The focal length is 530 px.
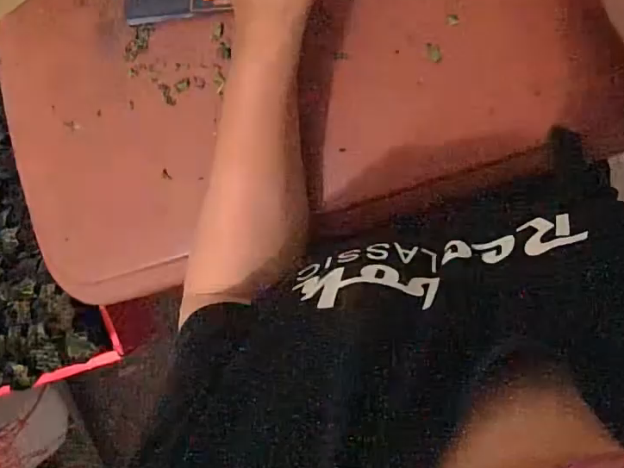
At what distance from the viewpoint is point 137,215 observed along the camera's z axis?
45.1 cm

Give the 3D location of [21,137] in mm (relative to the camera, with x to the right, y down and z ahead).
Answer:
(-298, -93, 478)

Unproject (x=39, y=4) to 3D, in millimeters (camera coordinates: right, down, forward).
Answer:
(-276, -222, 442)

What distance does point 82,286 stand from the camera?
49.4 cm

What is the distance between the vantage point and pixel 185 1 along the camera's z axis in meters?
0.405

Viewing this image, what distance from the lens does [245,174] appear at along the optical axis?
1.156 feet

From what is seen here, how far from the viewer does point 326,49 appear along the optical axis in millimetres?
391

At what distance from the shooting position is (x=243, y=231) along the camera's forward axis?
363mm

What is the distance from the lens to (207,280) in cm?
37.3

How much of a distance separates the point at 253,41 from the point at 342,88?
0.099 meters

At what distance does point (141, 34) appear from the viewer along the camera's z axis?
1.370 ft

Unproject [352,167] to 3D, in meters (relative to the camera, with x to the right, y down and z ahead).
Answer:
(0.031, -0.050, 0.399)

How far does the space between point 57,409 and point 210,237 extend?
0.988 meters

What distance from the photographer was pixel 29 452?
3.161 feet
